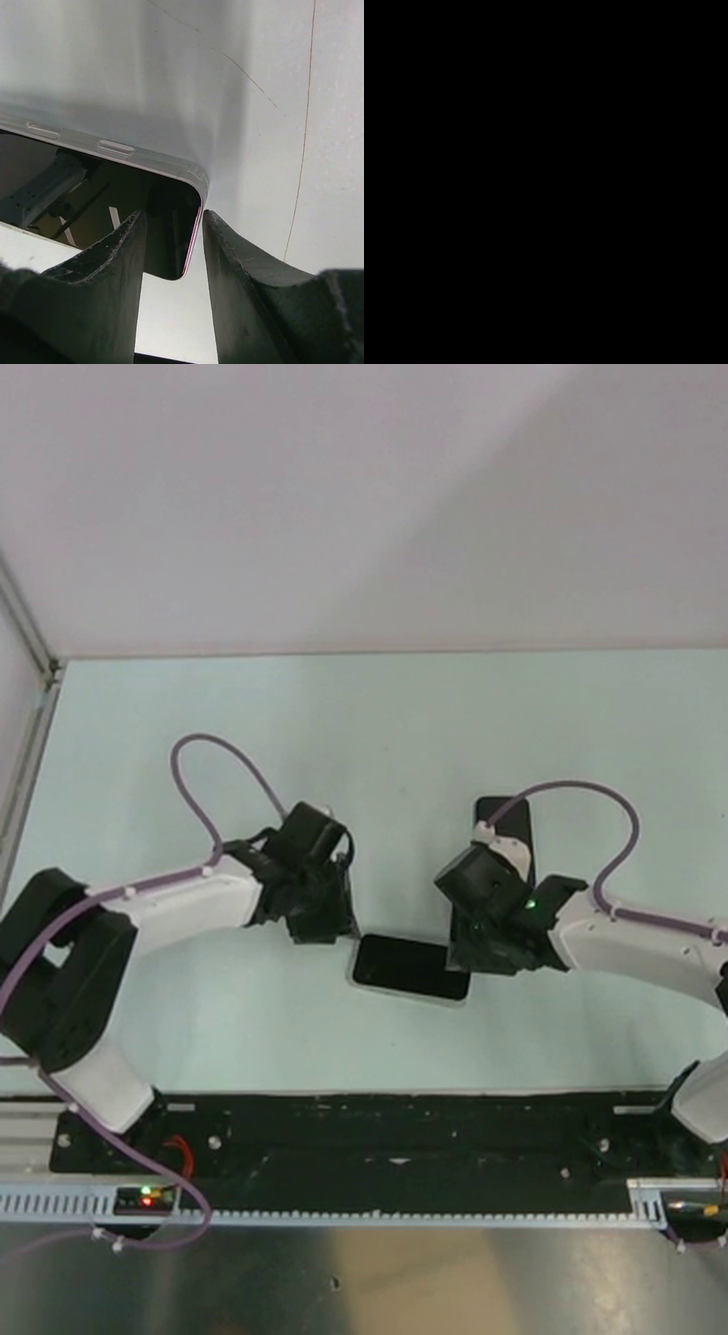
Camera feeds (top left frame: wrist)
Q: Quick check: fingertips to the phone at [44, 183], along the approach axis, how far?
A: 2.8 cm
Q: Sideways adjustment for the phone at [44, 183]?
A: left by 7.4 cm
